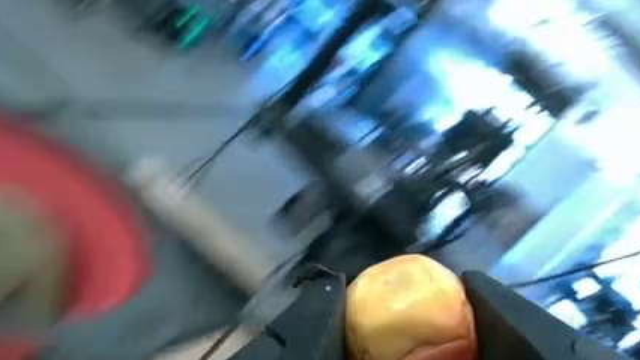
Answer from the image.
Q1. The point at x=32, y=75 nearer to the lens than the point at x=224, y=6?
A1. Yes

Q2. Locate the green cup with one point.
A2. I'd need a view that shows the green cup, and this one doesn't.

Q3. Depth ordering question: the point at x=568, y=122 in front of the small yellow-orange fruit relative to the camera?
A3. No

